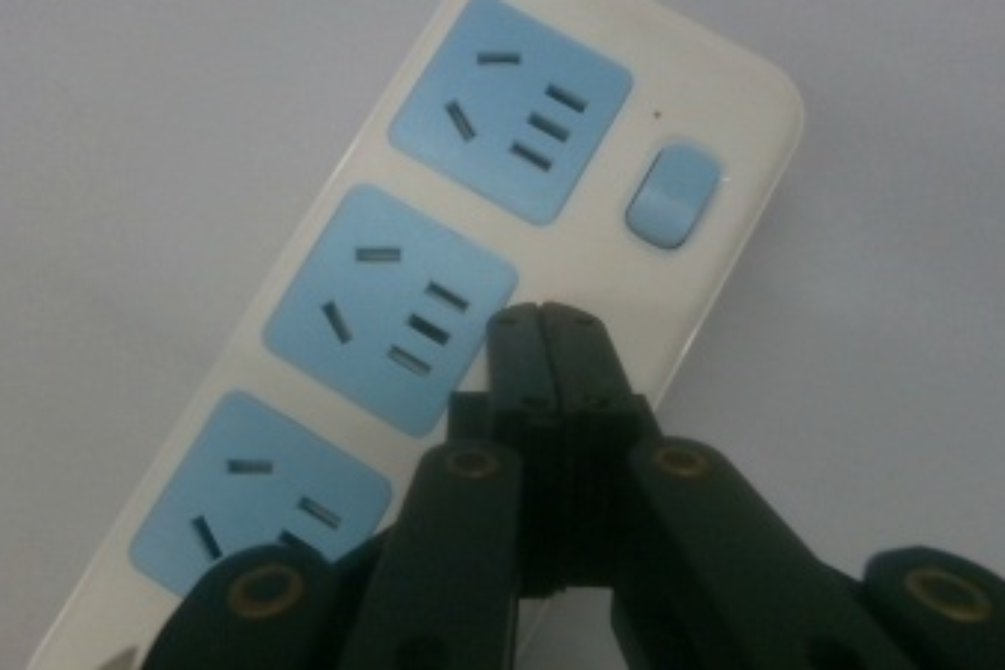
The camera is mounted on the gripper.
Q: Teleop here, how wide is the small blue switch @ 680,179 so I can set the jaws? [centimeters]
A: ~1.1 cm.
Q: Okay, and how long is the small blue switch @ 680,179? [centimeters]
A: ~1.8 cm.
